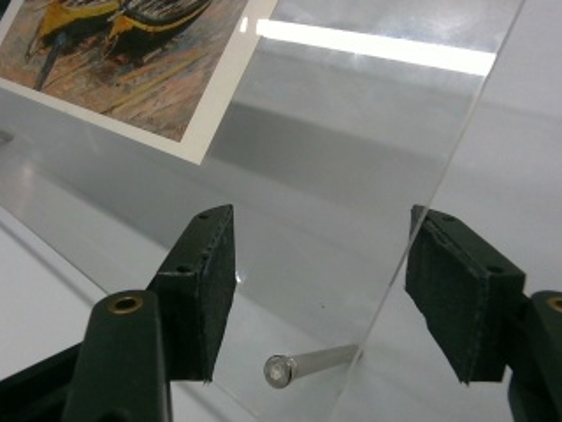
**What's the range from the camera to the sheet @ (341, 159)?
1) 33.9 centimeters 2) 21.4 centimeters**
2

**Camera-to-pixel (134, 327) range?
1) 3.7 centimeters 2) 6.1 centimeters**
2

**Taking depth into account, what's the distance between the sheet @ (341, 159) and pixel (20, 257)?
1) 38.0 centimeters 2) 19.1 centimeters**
2

